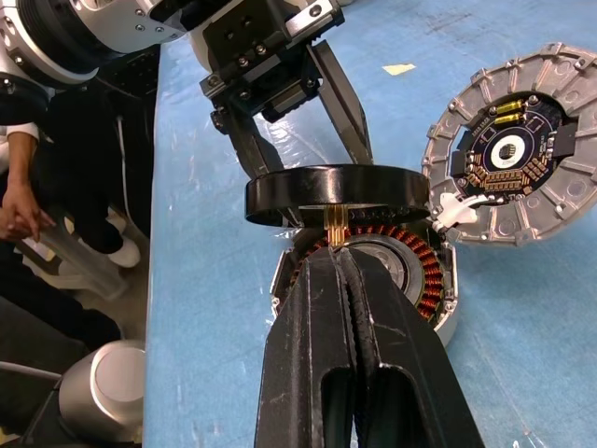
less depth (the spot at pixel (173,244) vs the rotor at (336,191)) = The rotor at (336,191).
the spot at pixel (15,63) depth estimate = 9.6 inches.
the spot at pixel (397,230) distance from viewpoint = 7.7 inches.
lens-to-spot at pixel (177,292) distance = 10.6 inches.
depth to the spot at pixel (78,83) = 10.5 inches.
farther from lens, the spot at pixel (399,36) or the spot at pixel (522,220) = The spot at pixel (399,36).
